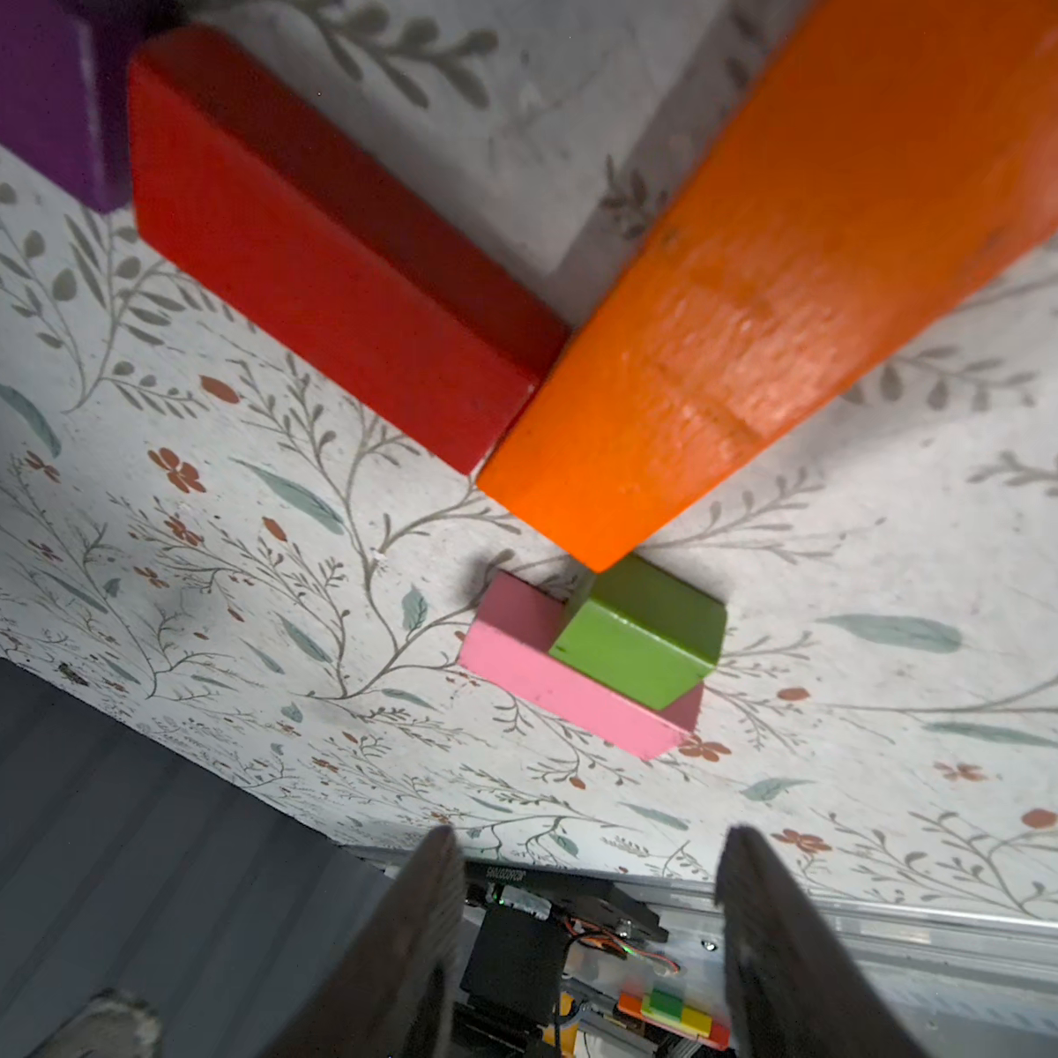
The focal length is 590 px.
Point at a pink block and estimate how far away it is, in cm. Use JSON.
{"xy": [517, 626], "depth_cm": 14.4}
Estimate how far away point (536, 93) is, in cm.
7.2
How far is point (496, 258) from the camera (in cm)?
8.9
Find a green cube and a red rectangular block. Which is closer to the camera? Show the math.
Green cube: pixel (640, 637), depth: about 12.4 cm
Red rectangular block: pixel (270, 207), depth: about 7.8 cm
Comparison: 7.8 < 12.4
Answer: red rectangular block
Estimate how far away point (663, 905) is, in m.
0.341
